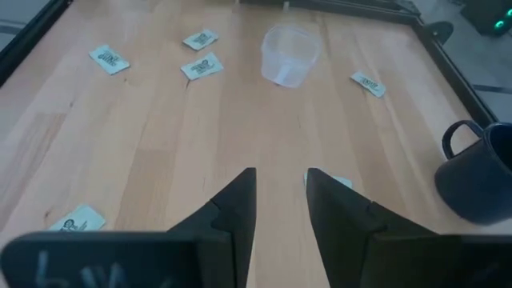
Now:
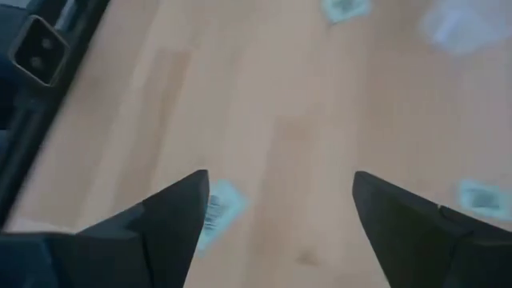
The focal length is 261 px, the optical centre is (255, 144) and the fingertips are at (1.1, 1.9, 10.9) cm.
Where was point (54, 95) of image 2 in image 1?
out of view
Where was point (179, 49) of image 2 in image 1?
[57, 112]
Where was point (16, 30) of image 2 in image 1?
out of view
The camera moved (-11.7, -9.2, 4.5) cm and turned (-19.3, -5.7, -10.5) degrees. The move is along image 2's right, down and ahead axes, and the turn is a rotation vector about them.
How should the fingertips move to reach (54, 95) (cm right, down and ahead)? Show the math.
Match in image 1: out of view, so can't triangulate
Depth by eye: about 21.9 cm
Right of the camera: about -17.1 cm
Down from the camera: about -4.1 cm
Offset = (right, down, depth) - fingertips = (-17.1, -4.1, 21.9) - (1.1, 1.9, 10.9) = (-18.2, -6.0, 11.0) cm
Would the fingertips close on that exact spot? no
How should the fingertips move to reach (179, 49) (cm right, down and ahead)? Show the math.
Match in image 1: (57, 112)
Lens distortion: small
Corrected for the turn = (57, 112) rotated by (19.3, 5.7, 10.5) degrees = (91, -16)
Parallax in x = 91 - 179 = -88 px
Pixels from centre = 91 - 255 = -164 px
Depth = (focal length * move right - pixels from centre * move ahead) / parallax = (261 * (-11.7) - (-164) * 4.5) / (-88) = (-3053.7 - (-738)) / (-88) = -2315.7 / (-88) = 26.3 cm
Right of the camera = (x - centre x) * depth / focal length = (179 - 255) * 26.3 / 261 = -7.7 cm
Down from the camera = (y - centre y) * depth / focal length = (49 - 144) * 26.3 / 261 = -9.6 cm
Offset = (right, down, depth) - fingertips = (-7.7, -9.6, 26.3) - (1.1, 1.9, 10.9) = (-8.8, -11.5, 15.4) cm
Would the fingertips close on that exact spot? no
